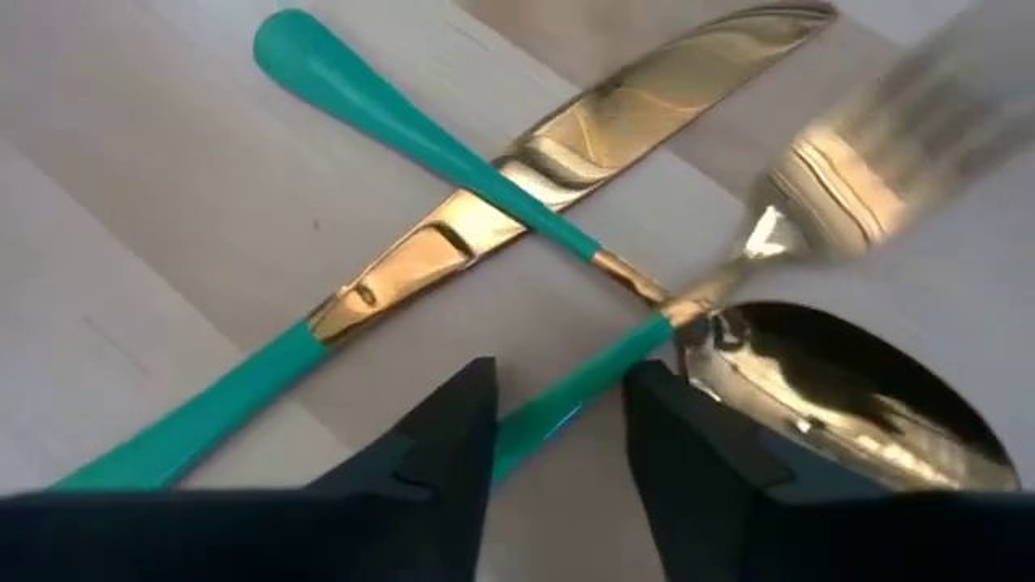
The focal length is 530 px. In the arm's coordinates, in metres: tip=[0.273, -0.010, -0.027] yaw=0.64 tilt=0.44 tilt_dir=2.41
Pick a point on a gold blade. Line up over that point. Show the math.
Gold blade: at (616, 122)
Going straight down, the gripper lands at: (565, 378)
Error right in the picture ≈ 0.010 m
Error up in the picture ≈ 0.051 m
Picture right, in the arm's axes = (cos(yaw), sin(yaw)) = (cos(0.64), sin(0.64)) = (0.802, 0.597)
Picture up, in the arm's axes = (-sin(yaw), cos(yaw)) = (-0.597, 0.802)
Move = error right × picture right + error up × picture up = 0.010 × (0.802, 0.597) + 0.051 × (-0.597, 0.802) = (-0.022, 0.047) m
Target = tip + move = (0.273, -0.010) + (-0.022, 0.047) = (0.251, 0.037) m
Length of the move = √((-0.022)² + 0.047²) = 0.052 m
Lined up before the move (within 0.02 m)? 0.052 ≥ 0.02, so no
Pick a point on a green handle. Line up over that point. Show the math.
Green handle: at (149, 461)
Going straight down, the gripper lands at: (565, 378)
Error right in the picture ≈ -0.075 m
Error up in the picture ≈ -0.014 m
Picture right, in the arm's axes = (cos(yaw), sin(yaw)) = (cos(0.64), sin(0.64)) = (0.802, 0.597)
Picture up, in the arm's axes = (-sin(yaw), cos(yaw)) = (-0.597, 0.802)
Move = error right × picture right + error up × picture up = -0.075 × (0.802, 0.597) + (-0.014) × (-0.597, 0.802) = (-0.052, -0.056) m
Target = tip + move = (0.273, -0.010) + (-0.052, -0.056) = (0.221, -0.066) m
Length of the move = √((-0.052)² + (-0.056)²) = 0.076 m
Lined up before the move (within 0.02 m)? 0.076 ≥ 0.02, so no
